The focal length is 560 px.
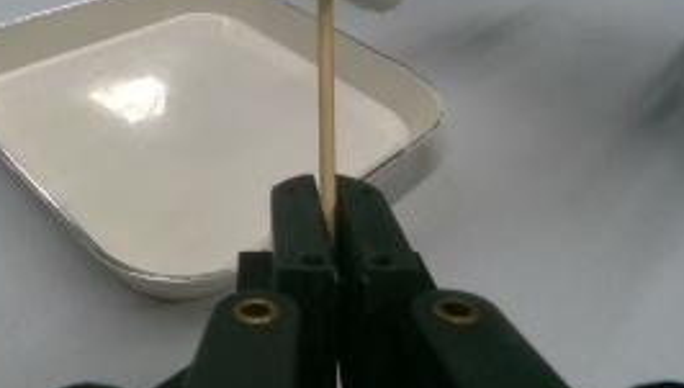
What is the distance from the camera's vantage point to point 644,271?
0.673ft

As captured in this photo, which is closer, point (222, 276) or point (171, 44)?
point (222, 276)

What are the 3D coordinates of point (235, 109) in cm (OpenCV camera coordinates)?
(-4.3, -3.4, 22.1)

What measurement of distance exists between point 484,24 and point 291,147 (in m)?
0.175

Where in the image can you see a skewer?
[327,101]

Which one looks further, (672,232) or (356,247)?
(672,232)

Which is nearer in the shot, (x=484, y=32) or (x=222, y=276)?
(x=222, y=276)

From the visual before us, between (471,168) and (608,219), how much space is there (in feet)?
0.170

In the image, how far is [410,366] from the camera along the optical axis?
0.066 meters

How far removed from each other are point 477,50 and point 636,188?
0.110 meters

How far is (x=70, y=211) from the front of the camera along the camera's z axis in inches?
6.57

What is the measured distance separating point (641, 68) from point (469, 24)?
93 millimetres

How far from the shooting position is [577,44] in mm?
333

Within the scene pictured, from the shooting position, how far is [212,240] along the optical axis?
0.171m

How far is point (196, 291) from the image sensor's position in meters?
0.147

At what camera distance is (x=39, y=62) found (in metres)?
0.217

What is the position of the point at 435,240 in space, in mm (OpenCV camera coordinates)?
(31, 16, 195)

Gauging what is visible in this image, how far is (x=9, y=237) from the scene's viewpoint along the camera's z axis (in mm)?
156
